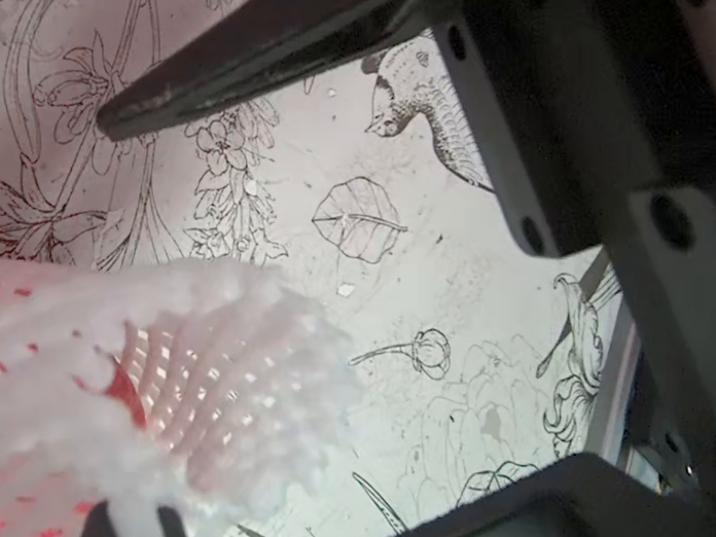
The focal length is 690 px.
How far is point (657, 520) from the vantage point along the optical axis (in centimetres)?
14.5

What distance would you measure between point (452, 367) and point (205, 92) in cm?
22.0

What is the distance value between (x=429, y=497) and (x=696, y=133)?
8.25 inches

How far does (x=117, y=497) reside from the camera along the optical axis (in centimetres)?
9.4

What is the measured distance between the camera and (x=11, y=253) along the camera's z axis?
19.4 centimetres

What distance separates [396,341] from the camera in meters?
0.303

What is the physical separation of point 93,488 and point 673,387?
0.104m

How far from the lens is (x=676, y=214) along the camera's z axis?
11.9cm

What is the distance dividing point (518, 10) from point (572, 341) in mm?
258

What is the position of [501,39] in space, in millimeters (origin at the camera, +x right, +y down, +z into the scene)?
(27, -43, 149)

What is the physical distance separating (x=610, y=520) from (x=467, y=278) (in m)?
0.191

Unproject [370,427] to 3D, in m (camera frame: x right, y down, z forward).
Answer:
(0.001, 0.055, 0.289)

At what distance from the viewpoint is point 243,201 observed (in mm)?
257

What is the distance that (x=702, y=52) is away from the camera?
119 millimetres

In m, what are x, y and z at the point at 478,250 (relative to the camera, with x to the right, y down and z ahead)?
(0.049, -0.010, 0.344)

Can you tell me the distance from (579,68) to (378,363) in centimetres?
17.6

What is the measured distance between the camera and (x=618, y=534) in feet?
0.471

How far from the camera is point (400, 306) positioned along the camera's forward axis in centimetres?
30.7

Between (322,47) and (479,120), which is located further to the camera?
(479,120)
